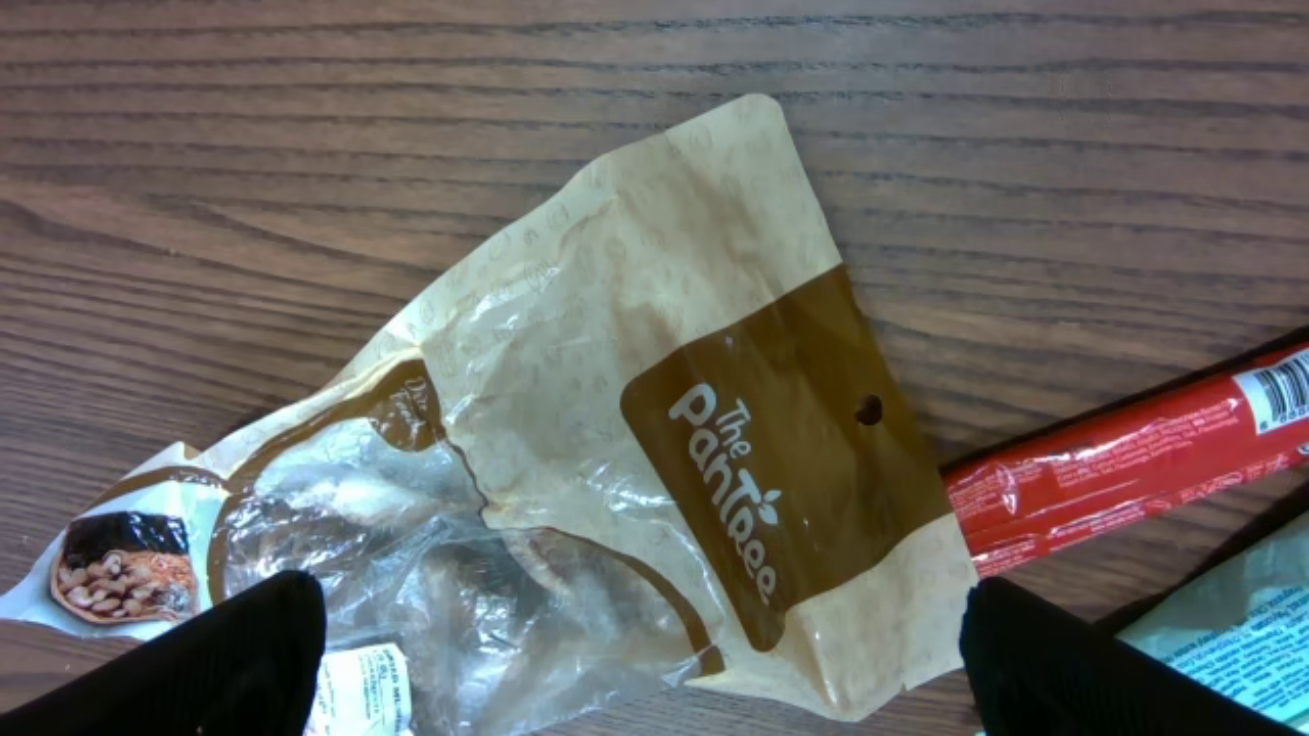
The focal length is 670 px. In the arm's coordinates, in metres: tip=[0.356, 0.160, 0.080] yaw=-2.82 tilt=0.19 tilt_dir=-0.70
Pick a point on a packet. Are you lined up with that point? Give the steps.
Packet: pixel (598, 491)
Spot straight below the gripper: (672, 463)
Gap right in the image ≈ -0.018 m
Gap up in the image ≈ -0.009 m
Image right, in the arm's axes = (cos(yaw), sin(yaw)) = (cos(-2.82), sin(-2.82)) = (-0.949, -0.316)
Image up, in the arm's axes = (-sin(yaw), cos(yaw)) = (0.316, -0.949)
Move = gap right × image right + gap up × image up = -0.018 × (-0.949, -0.316) + (-0.009) × (0.316, -0.949) = (0.014, 0.014) m
New position = tip + move = (0.356, 0.160) + (0.014, 0.014) = (0.370, 0.174) m
Distance to move = √(0.014² + 0.014²) = 0.01980 m
Lined up (within 0.02 m)? 0.01980 < 0.02, so yes
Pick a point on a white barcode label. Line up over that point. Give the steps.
White barcode label: pixel (1275, 387)
Spot straight below the gripper: (672, 463)
Gap right in the image ≈ 0.134 m
Gap up in the image ≈ 0.016 m
Image right, in the arm's axes = (cos(yaw), sin(yaw)) = (cos(-2.82), sin(-2.82)) = (-0.949, -0.316)
Image up, in the arm's axes = (-sin(yaw), cos(yaw)) = (0.316, -0.949)
Move = gap right × image right + gap up × image up = 0.134 × (-0.949, -0.316) + 0.016 × (0.316, -0.949) = (-0.122, -0.058) m
New position = tip + move = (0.356, 0.160) + (-0.122, -0.058) = (0.234, 0.102) m
Distance to move = √((-0.122)² + (-0.058)²) = 0.135 m
Lined up before moving (within 0.02 m)? 0.135 ≥ 0.02, so no
